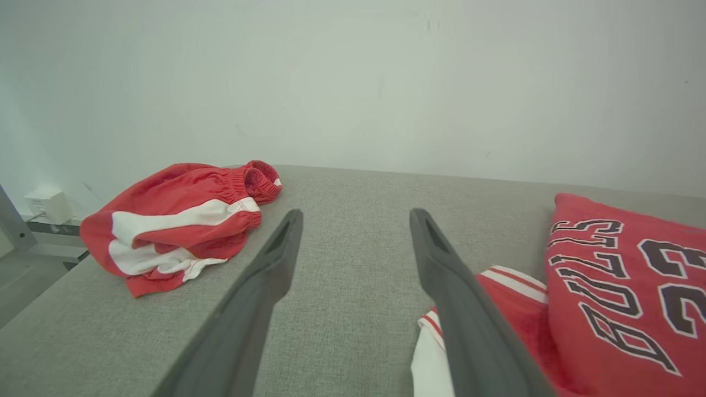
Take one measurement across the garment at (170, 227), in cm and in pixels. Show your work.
Real span ≈ 22.5 cm
Opposite edges: (101, 265), (275, 171)
Span in pixels = √((275 - 101)² + (265 - 171)²) = 198 px
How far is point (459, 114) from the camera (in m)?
0.58
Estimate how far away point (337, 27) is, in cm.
51.1
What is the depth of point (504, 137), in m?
0.59
